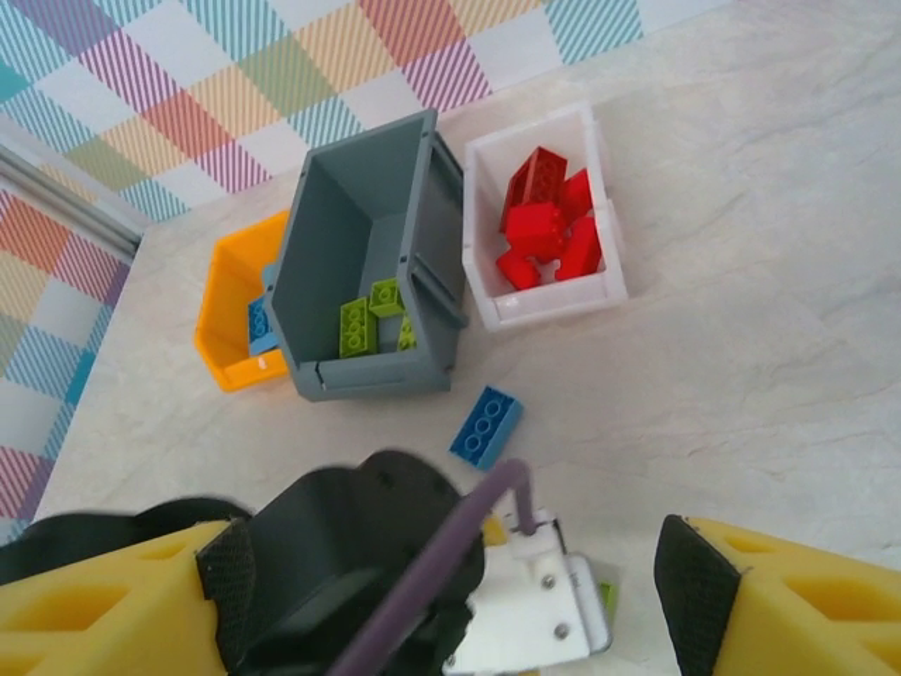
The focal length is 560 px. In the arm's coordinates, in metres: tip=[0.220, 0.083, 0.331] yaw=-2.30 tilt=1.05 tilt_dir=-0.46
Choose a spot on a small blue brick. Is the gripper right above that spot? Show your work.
Small blue brick: at (480, 442)
Spot straight below the gripper: (673, 632)
Offset right in the picture ≈ -0.115 m
Offset up in the picture ≈ 0.138 m
Picture right, in the arm's axes = (cos(yaw), sin(yaw)) = (cos(-2.30), sin(-2.30)) = (-0.666, -0.746)
Picture up, in the arm's axes = (-sin(yaw), cos(yaw)) = (0.746, -0.666)
Move = offset right × picture right + offset up × picture up = -0.115 × (-0.666, -0.746) + 0.138 × (0.746, -0.666) = (0.180, -0.006) m
New position = tip + move = (0.220, 0.083) + (0.180, -0.006) = (0.400, 0.077) m
Distance to move = √(0.180² + (-0.006)²) = 0.180 m
Lined up (within 0.02 m)? 0.180 ≥ 0.02, so no
